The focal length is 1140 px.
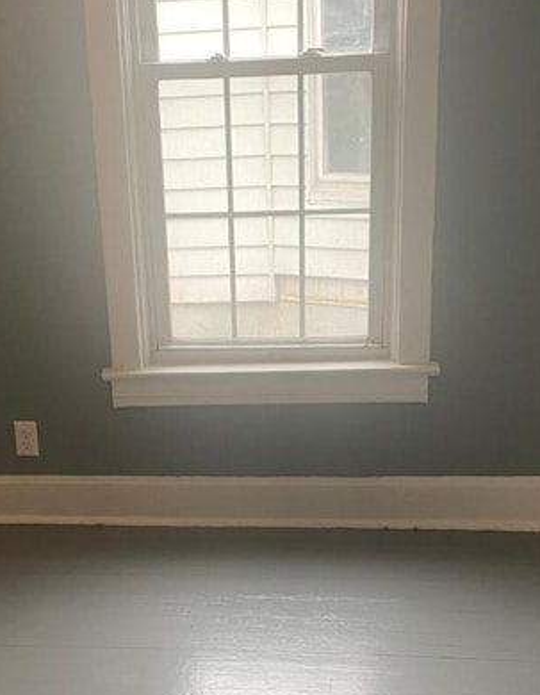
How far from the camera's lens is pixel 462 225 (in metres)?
3.09

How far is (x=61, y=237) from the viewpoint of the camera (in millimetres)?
3172

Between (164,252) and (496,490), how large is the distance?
1.15 m

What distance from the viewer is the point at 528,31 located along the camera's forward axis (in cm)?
296

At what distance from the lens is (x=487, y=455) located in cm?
324

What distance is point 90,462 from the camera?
3324 mm

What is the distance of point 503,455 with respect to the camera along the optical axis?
10.6 ft

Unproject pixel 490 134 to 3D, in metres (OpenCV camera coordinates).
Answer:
(0.56, -0.53, 3.03)

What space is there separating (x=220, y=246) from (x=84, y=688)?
1.30m

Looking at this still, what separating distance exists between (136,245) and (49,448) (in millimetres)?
657

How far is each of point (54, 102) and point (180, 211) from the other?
1.45 ft

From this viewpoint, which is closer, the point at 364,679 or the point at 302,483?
the point at 364,679

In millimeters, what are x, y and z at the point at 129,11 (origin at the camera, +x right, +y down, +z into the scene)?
(-367, -860, 3043)

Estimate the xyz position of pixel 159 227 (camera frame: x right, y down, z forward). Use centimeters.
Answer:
(-31, -33, 321)

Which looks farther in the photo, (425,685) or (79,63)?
(79,63)

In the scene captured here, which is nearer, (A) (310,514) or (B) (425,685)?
(B) (425,685)

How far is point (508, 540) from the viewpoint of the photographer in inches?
126

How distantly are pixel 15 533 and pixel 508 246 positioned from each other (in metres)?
1.60

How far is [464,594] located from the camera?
2.91m

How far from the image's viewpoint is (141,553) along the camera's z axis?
10.3ft

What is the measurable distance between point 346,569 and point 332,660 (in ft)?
1.50
